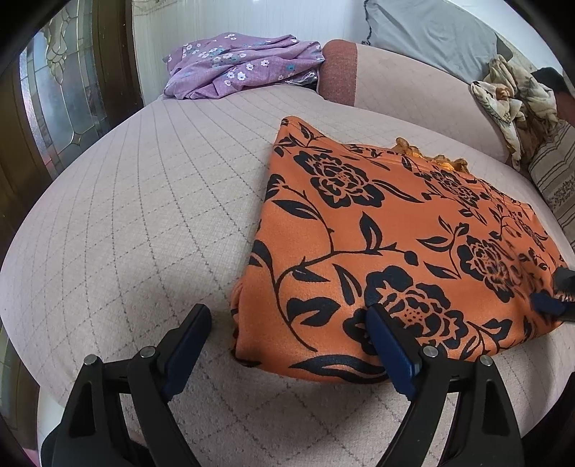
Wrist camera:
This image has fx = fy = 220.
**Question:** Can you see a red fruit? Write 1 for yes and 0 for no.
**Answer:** 0

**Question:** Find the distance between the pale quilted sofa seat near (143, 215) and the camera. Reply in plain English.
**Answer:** The pale quilted sofa seat near (143, 215) sits about 6.7 inches away.

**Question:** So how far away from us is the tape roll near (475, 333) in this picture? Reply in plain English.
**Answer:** I don't see a tape roll.

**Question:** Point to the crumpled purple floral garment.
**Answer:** (240, 64)

